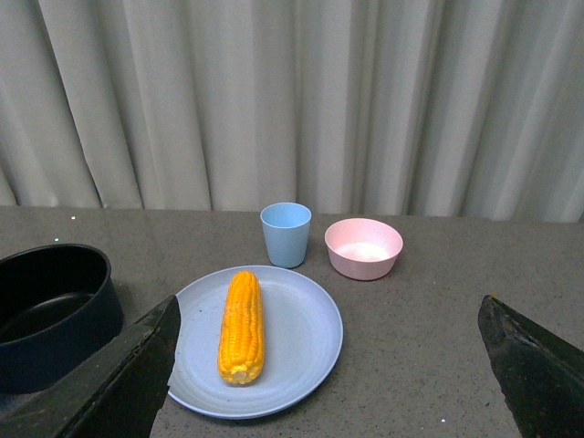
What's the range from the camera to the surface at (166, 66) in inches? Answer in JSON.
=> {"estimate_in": 23.3}
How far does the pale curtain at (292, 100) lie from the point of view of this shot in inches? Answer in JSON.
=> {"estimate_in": 25.2}
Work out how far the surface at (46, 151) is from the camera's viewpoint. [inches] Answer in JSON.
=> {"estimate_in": 26.7}
